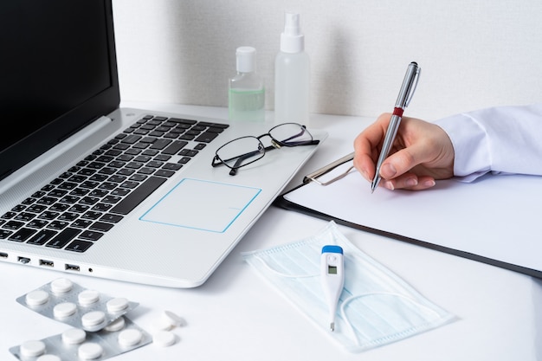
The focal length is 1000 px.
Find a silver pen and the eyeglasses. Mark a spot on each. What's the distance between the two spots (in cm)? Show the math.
Silver pen: at (396, 117), depth ≈ 101.2 cm
Eyeglasses: at (257, 149), depth ≈ 109.3 cm
Gap in the image plane ≈ 14.5 cm
Depth gap = 109.3 − 101.2 = 8.1 cm
Straight-line distance = √(gap in the image plane² + depth gap²) = √(14.5² + 8.1²) = 16.6 cm
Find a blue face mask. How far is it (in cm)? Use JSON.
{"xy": [358, 299], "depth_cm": 83.8}
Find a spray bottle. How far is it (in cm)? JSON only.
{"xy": [292, 75], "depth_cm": 118.1}
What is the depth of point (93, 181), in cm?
101.5
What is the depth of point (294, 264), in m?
0.887
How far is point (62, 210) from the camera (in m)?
0.946
